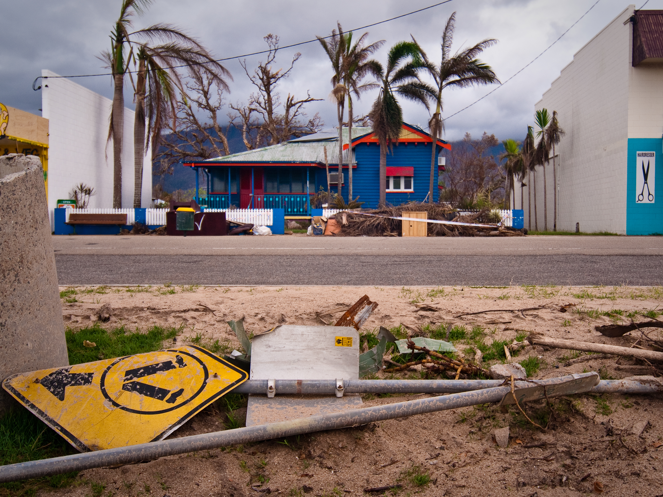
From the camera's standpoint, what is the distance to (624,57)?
19.2 m

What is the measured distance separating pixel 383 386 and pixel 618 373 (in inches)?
57.5

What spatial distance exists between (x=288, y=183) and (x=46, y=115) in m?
12.1

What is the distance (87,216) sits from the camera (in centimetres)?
1948

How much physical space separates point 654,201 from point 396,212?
431 inches

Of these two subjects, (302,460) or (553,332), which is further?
(553,332)

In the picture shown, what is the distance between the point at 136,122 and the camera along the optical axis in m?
22.8

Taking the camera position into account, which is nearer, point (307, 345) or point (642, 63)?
point (307, 345)

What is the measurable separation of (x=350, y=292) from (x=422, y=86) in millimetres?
22666

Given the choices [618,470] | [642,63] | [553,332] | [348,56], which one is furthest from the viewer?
[348,56]

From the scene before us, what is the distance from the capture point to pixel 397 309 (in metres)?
3.91

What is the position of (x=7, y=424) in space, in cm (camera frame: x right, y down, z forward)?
(-148, 80, 210)

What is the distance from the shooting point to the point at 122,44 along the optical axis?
21.1 m

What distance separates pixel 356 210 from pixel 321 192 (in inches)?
210

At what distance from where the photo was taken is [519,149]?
33947 mm

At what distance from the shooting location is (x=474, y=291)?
187 inches

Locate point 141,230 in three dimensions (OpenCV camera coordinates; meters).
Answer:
(-8.07, -0.78, 19.40)

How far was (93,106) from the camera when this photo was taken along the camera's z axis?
23.2m

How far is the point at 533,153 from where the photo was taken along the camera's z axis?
27129 mm

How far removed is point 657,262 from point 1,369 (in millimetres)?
8681

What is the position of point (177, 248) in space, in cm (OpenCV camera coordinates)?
(-348, 0, 1033)

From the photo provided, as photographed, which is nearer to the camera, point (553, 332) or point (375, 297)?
point (553, 332)

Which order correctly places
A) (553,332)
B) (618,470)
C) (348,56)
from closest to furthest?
(618,470) → (553,332) → (348,56)
